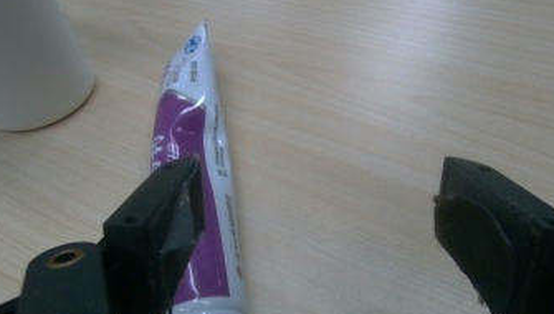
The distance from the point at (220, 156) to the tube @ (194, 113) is 2.6 centimetres.
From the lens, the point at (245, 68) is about 24.4 centimetres away.
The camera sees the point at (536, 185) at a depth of 17.2 centimetres.
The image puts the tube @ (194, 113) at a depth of 17.7 centimetres.
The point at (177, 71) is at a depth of 19.5 centimetres.
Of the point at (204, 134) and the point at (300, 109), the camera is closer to the point at (204, 134).
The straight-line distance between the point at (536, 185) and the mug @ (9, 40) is 26.7 centimetres.
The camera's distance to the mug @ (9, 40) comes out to 17.7 centimetres.
